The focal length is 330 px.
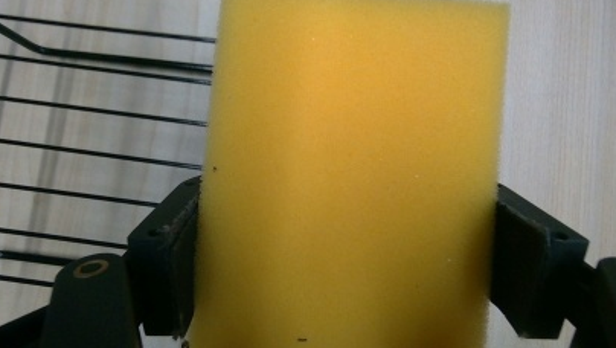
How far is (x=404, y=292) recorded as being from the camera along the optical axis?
0.237 ft

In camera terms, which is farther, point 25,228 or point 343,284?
point 25,228

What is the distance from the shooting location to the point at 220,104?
2.79 inches

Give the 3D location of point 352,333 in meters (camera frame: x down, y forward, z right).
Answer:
(0.035, 0.072, 0.010)

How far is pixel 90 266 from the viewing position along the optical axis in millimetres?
64

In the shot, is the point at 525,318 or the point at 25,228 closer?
the point at 525,318

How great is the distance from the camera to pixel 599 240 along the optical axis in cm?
16.7

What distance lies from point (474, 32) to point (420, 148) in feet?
0.09

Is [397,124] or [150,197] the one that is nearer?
[397,124]

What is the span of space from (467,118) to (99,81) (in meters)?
0.17

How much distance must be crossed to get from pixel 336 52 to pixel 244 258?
0.05 metres

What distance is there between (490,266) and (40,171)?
0.20 metres

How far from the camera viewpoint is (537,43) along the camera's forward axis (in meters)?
0.17

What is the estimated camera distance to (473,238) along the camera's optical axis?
75 millimetres

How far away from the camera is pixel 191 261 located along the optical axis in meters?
0.07

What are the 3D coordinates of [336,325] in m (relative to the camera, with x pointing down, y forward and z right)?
(0.033, 0.072, 0.006)

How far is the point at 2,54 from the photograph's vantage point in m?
0.17

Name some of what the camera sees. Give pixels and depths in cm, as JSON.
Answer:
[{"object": "sponge", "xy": [351, 179], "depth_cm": 7.1}]
